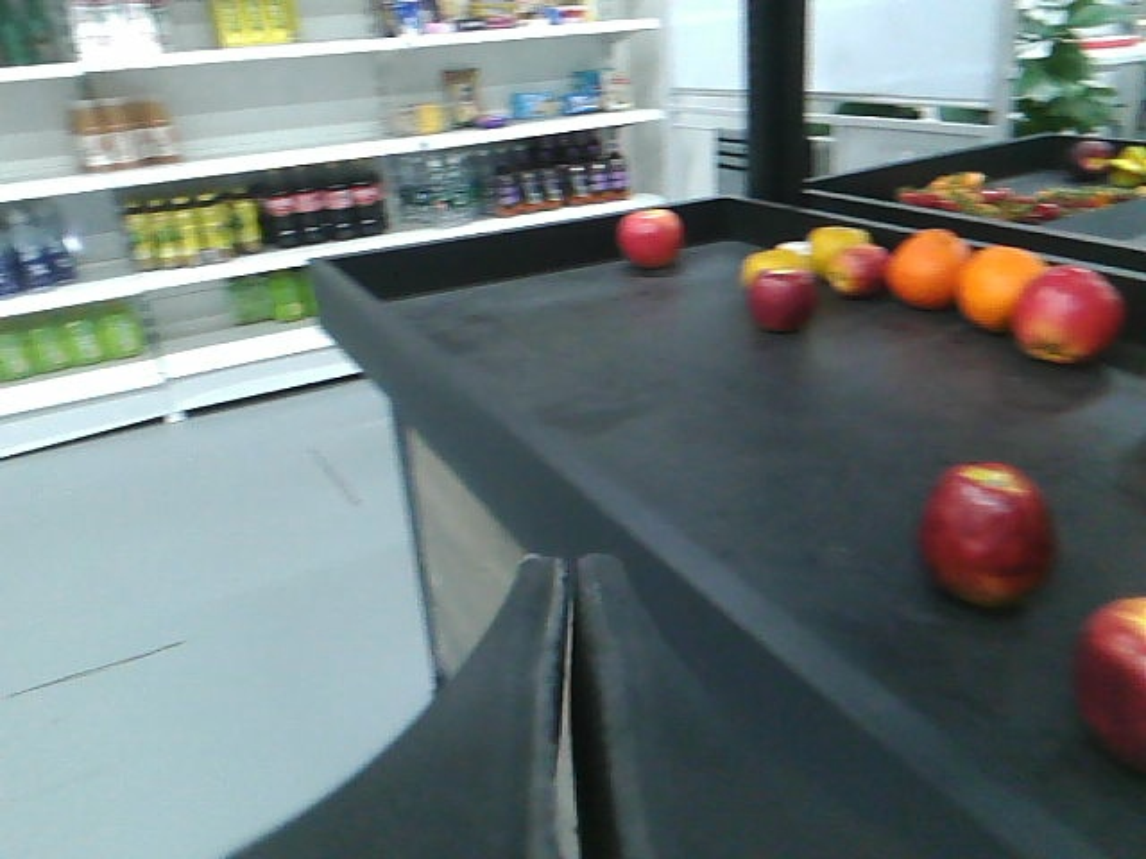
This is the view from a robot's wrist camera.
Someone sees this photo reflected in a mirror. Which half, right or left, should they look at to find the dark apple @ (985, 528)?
left
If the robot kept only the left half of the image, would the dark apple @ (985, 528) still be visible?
no
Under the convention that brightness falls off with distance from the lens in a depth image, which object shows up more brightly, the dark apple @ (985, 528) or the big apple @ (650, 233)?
the dark apple
